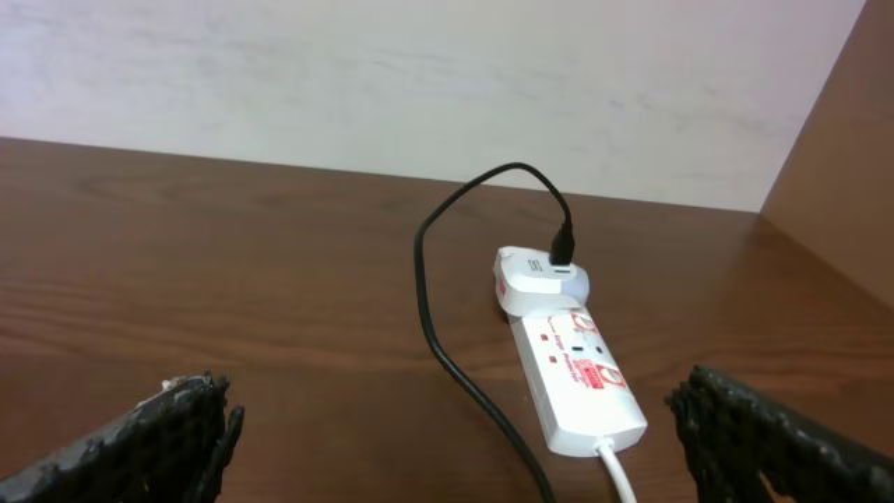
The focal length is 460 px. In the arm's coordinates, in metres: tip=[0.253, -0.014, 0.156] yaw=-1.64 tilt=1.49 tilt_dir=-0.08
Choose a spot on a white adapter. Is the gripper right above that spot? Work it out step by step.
White adapter: pixel (594, 424)
Where the gripper would land: below the picture
Gap right in the picture ≈ 0.106 m
Gap up in the picture ≈ 0.118 m
Picture right, in the arm's axes = (cos(yaw), sin(yaw)) = (cos(-1.64), sin(-1.64)) = (-0.069, -0.998)
Picture up, in the arm's axes = (-sin(yaw), cos(yaw)) = (0.998, -0.069)
Move = gap right * picture right + gap up * picture up = 0.106 * (-0.069, -0.998) + 0.118 * (0.998, -0.069) = (0.110, -0.114) m
Goal = tip + move = (0.253, -0.014) + (0.110, -0.114) = (0.363, -0.128) m
Length of the move = sqrt(0.110^2 + (-0.114)^2) = 0.158 m
Lined up (within 0.02 m)? 0.158 >= 0.02, so no
